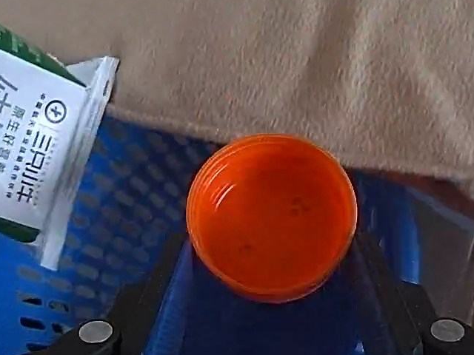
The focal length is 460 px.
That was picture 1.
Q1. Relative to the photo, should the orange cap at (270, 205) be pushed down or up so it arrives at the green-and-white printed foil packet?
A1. up

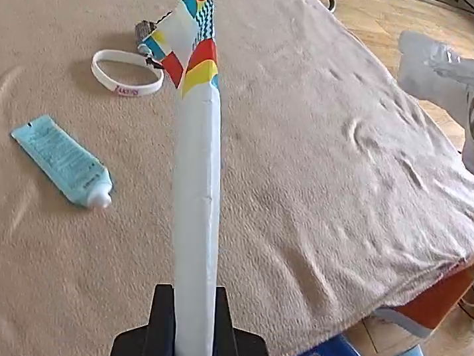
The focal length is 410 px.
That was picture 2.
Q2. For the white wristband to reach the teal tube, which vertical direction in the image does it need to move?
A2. down

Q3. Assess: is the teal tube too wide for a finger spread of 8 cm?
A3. no

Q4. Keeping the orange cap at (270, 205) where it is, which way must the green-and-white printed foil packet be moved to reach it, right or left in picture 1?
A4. right

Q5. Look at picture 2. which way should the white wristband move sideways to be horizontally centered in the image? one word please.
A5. right

